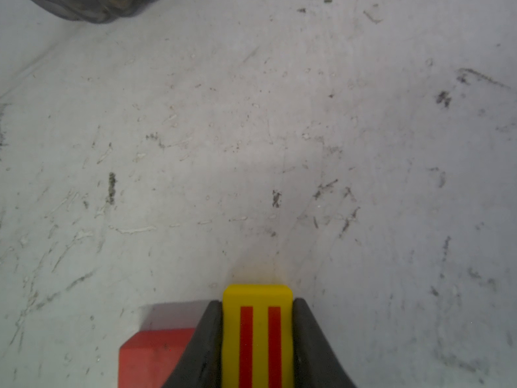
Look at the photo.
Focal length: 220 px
| gripper-frame vertical shift to the red block located at (154, 355) | Down 1.0 centimeters |
| sideways offset of the yellow striped block located at (257, 338) from fingertips | Right 0.2 centimeters |
| sideways move to the red block located at (154, 355) | Left 3.9 centimeters |
